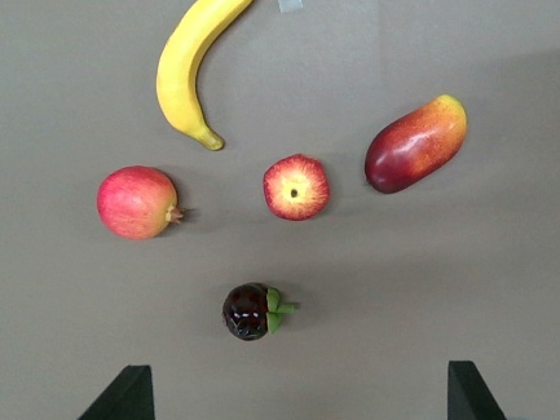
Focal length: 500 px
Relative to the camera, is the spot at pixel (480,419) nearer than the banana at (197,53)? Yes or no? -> yes
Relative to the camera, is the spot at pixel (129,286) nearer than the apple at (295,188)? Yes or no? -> no
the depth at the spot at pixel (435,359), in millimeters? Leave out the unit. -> 582
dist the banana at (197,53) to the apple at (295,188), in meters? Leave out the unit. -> 0.17
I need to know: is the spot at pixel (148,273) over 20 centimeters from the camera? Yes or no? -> yes
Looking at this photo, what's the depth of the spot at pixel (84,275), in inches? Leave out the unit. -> 24
